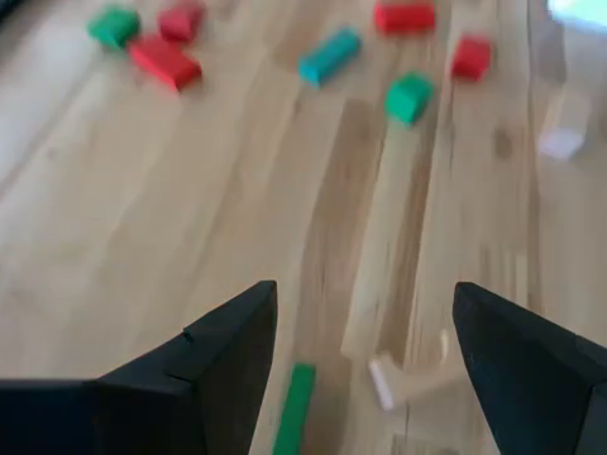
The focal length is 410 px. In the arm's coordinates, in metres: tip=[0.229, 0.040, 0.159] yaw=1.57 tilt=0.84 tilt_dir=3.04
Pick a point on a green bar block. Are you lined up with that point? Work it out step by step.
Green bar block: pixel (302, 379)
Where the gripper would land if it went straight down: (321, 389)
Error right in the picture ≈ -0.013 m
Error up in the picture ≈ 0.005 m
Picture right, in the arm's axes = (cos(yaw), sin(yaw)) = (cos(1.57), sin(1.57)) = (0.001, 1.000)
Picture up, in the arm's axes = (-sin(yaw), cos(yaw)) = (-1.000, 0.001)
Move = error right × picture right + error up × picture up = -0.013 × (0.001, 1.000) + 0.005 × (-1.000, 0.001) = (-0.005, -0.013) m
Goal = tip + move = (0.229, 0.040) + (-0.005, -0.013) = (0.224, 0.027) m
Distance to move = √((-0.005)² + (-0.013)²) = 0.014 m
Lined up (within 0.02 m)? 0.014 < 0.02, so yes
